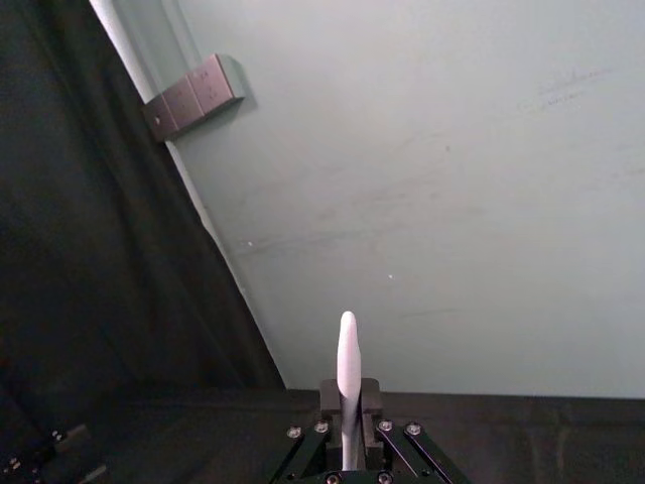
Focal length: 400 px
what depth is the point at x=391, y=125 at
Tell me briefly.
The point at x=391, y=125 lies at roughly 0.693 m from the camera.
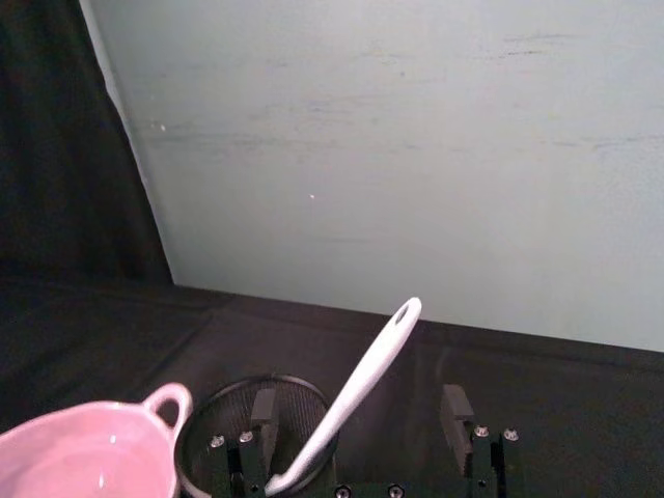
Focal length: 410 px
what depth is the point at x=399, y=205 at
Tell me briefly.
The point at x=399, y=205 lies at roughly 0.744 m from the camera.
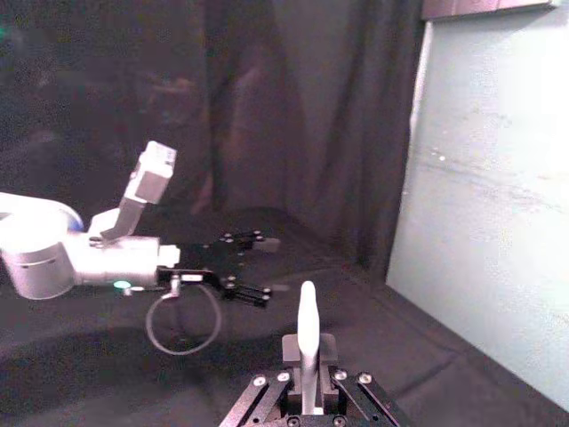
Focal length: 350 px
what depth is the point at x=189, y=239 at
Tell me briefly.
The point at x=189, y=239 lies at roughly 0.754 m from the camera.
